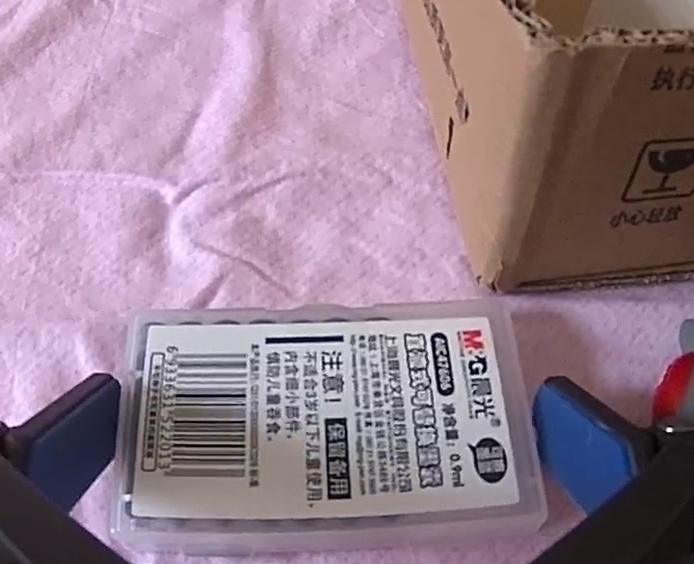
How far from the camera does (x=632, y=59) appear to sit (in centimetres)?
11.6

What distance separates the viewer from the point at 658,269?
0.573 feet

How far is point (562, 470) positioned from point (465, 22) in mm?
98

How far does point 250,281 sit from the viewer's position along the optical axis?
0.177m

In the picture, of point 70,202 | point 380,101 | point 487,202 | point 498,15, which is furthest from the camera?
point 380,101

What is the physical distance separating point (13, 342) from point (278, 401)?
0.071m

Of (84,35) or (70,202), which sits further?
(84,35)

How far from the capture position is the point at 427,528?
0.129 m

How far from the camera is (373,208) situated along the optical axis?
192 mm

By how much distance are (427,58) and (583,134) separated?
0.266ft

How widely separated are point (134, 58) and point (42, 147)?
4.9 cm

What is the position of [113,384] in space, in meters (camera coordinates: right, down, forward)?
(-0.046, 0.021, 0.137)

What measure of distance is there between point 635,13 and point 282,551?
0.151 m

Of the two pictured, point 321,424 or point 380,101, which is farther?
point 380,101

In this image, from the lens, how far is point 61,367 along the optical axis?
0.160 metres

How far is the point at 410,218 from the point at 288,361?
62mm

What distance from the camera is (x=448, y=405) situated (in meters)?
0.139

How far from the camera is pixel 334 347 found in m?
0.147

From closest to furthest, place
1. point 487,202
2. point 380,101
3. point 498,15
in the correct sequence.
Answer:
point 498,15 → point 487,202 → point 380,101

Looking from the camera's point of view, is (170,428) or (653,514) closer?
(653,514)

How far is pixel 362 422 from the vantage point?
140 millimetres

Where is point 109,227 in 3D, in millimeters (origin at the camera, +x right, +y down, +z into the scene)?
(-64, -14, 185)

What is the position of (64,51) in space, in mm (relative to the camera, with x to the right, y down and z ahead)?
(-101, -80, 231)
